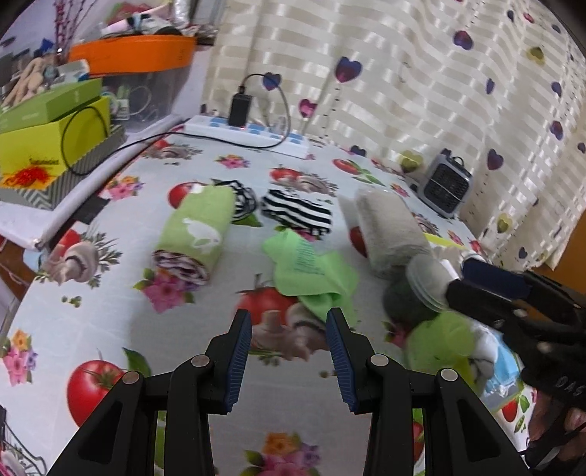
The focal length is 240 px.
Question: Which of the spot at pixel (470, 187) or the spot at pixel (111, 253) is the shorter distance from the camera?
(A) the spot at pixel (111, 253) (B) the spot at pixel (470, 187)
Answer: (A) the spot at pixel (111, 253)

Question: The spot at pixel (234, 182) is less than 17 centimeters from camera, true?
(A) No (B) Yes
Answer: (A) No

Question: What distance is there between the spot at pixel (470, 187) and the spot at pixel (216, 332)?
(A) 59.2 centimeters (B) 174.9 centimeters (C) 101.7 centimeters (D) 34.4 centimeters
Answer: (A) 59.2 centimeters

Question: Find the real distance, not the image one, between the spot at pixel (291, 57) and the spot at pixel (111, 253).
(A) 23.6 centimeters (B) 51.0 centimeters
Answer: (B) 51.0 centimeters

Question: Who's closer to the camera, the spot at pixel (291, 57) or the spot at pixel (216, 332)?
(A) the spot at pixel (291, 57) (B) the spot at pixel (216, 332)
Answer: (B) the spot at pixel (216, 332)

